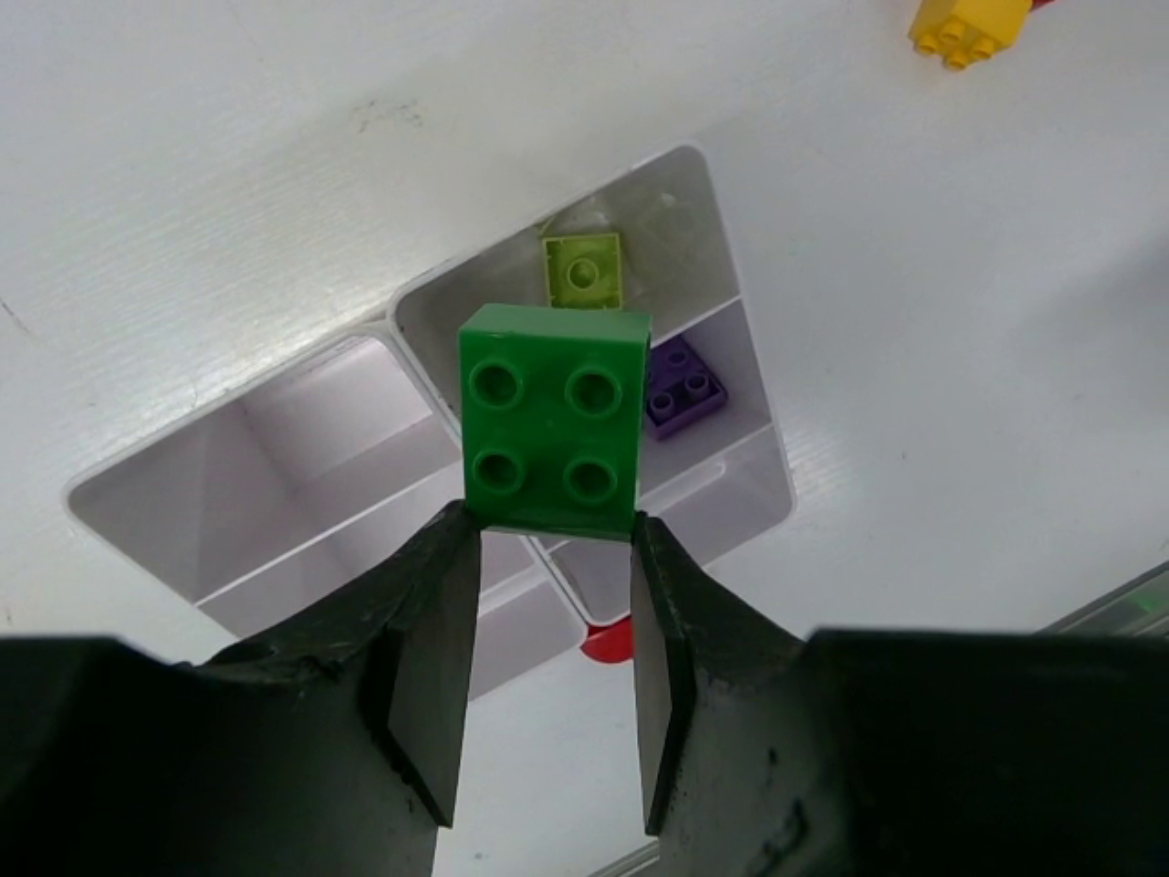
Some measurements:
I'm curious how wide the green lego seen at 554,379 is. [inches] 1.2
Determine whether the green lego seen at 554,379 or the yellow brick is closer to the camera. green lego
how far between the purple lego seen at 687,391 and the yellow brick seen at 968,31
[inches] 7.6
